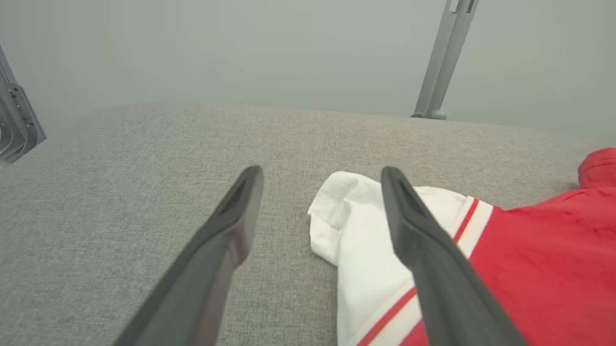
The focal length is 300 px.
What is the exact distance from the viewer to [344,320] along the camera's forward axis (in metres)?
0.15

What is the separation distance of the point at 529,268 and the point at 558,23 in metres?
0.68

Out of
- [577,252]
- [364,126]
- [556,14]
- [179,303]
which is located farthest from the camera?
[556,14]

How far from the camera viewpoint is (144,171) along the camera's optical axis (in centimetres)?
27.1

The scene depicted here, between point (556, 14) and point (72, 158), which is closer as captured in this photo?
point (72, 158)

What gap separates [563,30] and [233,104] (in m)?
0.70

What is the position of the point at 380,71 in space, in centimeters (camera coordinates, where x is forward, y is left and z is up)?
(64.7, -15.9, 22.4)

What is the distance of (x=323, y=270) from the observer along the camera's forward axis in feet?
0.65

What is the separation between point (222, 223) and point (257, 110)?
33.1cm

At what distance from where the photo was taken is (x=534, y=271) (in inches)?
6.63

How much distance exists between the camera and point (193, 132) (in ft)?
1.08

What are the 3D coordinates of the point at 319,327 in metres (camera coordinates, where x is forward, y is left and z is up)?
(0.172, -0.007, -0.088)

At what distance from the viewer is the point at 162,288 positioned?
0.07 meters

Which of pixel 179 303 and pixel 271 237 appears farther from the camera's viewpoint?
pixel 271 237

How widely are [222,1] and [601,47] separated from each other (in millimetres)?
816

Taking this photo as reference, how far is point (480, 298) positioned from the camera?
61 millimetres

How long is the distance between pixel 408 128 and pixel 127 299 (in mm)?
334

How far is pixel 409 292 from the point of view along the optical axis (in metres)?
0.15

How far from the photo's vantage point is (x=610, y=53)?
2.012 feet

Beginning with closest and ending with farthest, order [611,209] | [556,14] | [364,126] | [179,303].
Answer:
[179,303] < [611,209] < [364,126] < [556,14]

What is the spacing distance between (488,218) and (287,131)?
0.22 meters

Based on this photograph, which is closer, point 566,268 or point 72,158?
point 566,268

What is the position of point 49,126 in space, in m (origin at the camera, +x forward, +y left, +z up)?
(0.752, 0.666, 0.119)
